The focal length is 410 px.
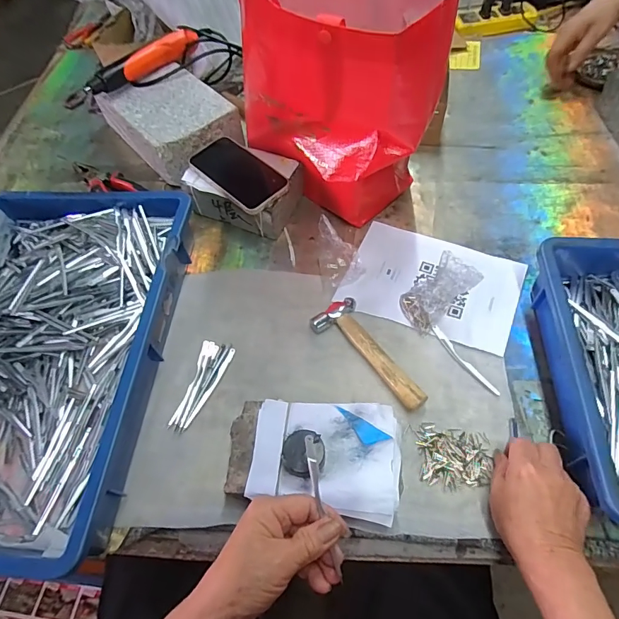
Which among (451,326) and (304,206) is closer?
(451,326)

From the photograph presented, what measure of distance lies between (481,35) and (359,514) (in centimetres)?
86.7

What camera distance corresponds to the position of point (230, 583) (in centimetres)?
27.4

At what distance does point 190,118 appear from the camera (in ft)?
1.981

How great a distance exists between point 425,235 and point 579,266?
18.4 cm

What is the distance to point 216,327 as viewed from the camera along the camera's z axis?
1.661 ft

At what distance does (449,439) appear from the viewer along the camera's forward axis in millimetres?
425

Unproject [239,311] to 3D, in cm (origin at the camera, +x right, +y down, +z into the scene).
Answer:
(-8.7, 0.2, 51.7)

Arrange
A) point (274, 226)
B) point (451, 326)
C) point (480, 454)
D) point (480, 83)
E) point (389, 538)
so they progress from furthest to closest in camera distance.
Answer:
point (480, 83), point (274, 226), point (451, 326), point (480, 454), point (389, 538)

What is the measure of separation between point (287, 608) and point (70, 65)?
1.136 meters

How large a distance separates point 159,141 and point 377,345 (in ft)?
1.373

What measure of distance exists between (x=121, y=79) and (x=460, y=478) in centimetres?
71.4

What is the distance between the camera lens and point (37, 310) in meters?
0.487

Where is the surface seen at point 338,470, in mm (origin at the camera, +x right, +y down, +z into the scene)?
(27, 147, 377)

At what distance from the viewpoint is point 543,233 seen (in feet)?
1.812

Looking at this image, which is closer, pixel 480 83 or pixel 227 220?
pixel 227 220

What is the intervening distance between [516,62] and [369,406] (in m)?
0.709

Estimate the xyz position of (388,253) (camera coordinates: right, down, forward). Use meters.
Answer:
(0.106, -0.075, 0.551)

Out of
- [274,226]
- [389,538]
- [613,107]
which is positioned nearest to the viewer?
[389,538]

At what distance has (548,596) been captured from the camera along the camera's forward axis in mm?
306

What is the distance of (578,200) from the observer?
0.577 m

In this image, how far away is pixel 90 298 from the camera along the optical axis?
50.1cm
